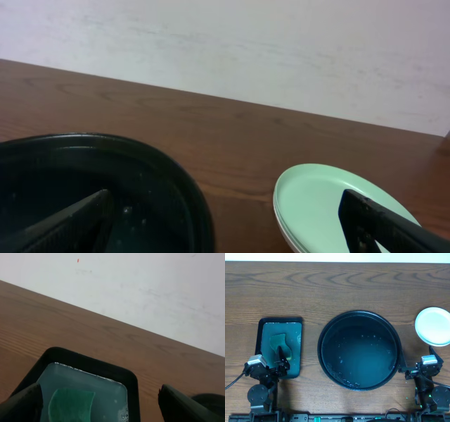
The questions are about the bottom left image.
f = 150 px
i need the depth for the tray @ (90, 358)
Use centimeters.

31.0

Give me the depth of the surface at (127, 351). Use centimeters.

45.4

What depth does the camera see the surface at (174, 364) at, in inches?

18.9

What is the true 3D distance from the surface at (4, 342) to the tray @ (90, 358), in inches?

7.9

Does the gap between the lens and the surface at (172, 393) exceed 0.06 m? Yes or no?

yes

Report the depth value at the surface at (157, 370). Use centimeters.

42.6

